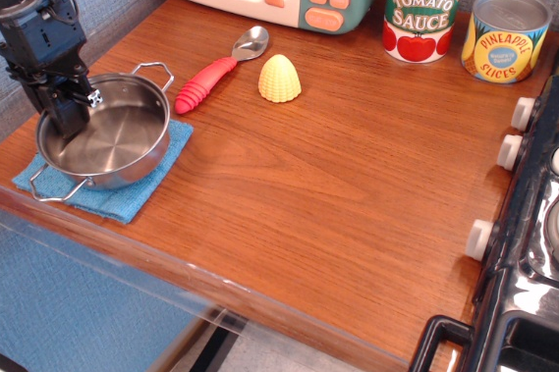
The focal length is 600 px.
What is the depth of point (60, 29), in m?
0.429
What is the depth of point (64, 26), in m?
0.431
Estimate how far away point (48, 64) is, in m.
0.426
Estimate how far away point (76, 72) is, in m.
0.410
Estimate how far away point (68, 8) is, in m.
0.430
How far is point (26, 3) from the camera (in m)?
0.399
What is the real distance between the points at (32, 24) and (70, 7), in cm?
3.2
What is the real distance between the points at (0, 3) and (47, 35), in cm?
3.7
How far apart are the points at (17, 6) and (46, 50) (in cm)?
3.7
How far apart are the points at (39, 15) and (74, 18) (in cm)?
2.8
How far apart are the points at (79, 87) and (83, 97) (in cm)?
1.0
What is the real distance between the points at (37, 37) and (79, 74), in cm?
4.2
